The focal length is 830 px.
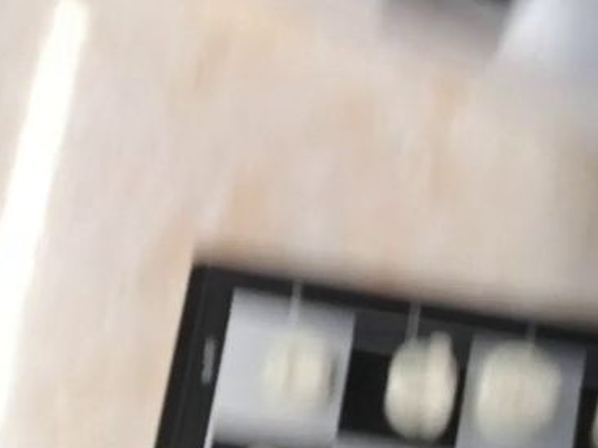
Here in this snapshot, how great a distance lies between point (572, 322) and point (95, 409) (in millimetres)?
135

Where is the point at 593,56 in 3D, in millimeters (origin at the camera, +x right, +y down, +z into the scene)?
(94, -53, 255)

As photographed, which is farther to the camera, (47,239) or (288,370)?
(47,239)

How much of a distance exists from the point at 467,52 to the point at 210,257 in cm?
10.3

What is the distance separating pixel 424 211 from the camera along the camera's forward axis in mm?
244

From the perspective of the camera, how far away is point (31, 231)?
0.784 ft

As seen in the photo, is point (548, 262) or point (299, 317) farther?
point (548, 262)

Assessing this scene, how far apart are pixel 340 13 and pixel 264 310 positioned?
9.9cm

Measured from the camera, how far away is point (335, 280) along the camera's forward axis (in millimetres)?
223

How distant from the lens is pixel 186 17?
10.09 inches

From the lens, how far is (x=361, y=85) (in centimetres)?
25.2

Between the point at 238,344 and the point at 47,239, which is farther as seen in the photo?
the point at 47,239

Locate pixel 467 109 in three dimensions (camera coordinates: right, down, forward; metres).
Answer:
(0.051, -0.035, 0.251)

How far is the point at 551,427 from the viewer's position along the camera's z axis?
0.702 ft

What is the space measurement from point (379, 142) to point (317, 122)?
0.02m

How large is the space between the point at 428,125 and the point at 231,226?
0.07 m

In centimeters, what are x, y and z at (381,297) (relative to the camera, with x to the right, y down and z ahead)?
(2.2, 2.0, 22.2)

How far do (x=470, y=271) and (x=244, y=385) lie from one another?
74 millimetres

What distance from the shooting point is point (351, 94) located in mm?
251

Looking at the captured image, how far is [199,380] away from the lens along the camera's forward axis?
0.705ft

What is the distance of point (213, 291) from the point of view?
0.22m
